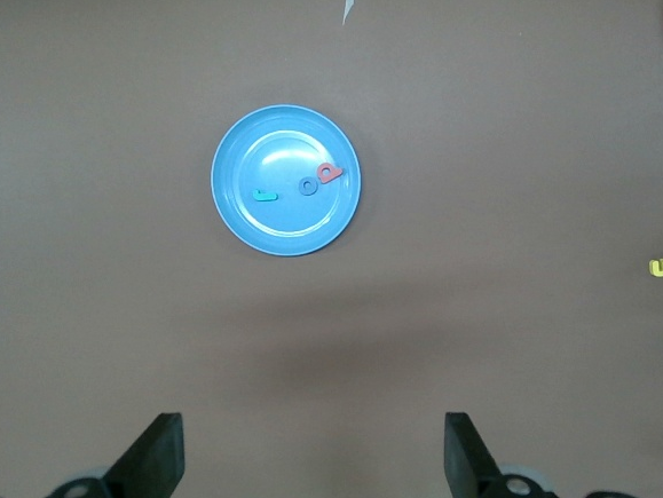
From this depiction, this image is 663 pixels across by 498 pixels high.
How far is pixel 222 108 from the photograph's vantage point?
603mm

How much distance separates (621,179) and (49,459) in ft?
3.065

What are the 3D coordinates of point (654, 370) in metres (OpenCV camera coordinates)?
(0.477, 0.180, 0.635)

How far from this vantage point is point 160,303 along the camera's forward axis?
642 mm

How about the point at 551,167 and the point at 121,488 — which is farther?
the point at 551,167

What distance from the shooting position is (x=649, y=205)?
1.982 ft

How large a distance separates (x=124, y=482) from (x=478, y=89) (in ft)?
1.978

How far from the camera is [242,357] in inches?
25.54

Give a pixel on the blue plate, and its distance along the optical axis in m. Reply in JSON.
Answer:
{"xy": [286, 228], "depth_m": 0.614}

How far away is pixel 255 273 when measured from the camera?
632 mm

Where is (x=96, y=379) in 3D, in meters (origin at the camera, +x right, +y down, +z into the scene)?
(-0.348, 0.194, 0.660)

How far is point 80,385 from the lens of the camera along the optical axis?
66.2 cm

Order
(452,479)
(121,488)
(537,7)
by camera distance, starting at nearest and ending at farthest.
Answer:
(121,488) → (452,479) → (537,7)

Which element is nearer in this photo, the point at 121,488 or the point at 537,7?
the point at 121,488

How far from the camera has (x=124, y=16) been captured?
0.591m

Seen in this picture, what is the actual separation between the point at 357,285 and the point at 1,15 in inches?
23.27

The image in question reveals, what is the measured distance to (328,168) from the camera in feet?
1.965

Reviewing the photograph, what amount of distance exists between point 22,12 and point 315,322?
567mm
